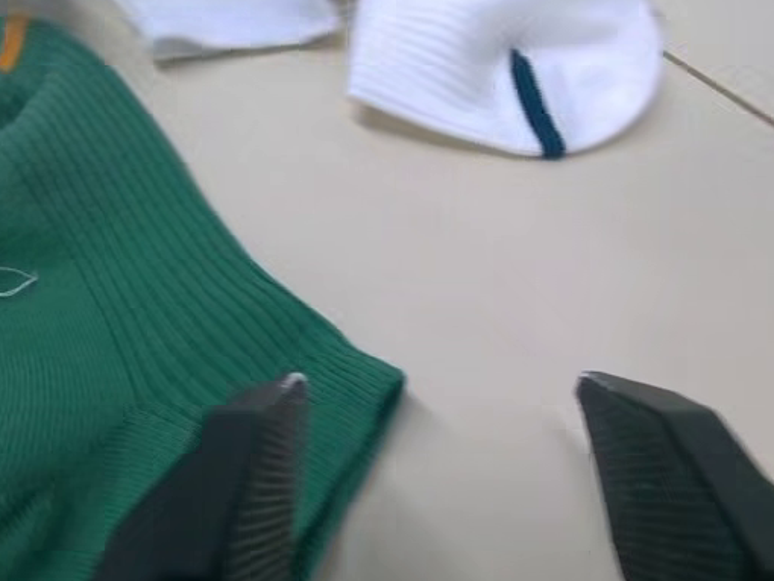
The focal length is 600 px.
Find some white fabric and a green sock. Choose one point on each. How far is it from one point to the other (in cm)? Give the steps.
White fabric: at (188, 12), depth ≈ 20.4 cm
Green sock: at (90, 310), depth ≈ 14.8 cm
Difference across the image ≈ 10.5 cm
Depth difference = 20.4 − 14.8 = 5.6 cm
Distance = √(difference across the image² + depth difference²) = √(10.5² + 5.6²) = 11.9 cm
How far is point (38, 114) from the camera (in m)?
0.17
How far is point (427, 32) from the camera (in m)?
0.19
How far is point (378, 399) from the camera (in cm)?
13.8
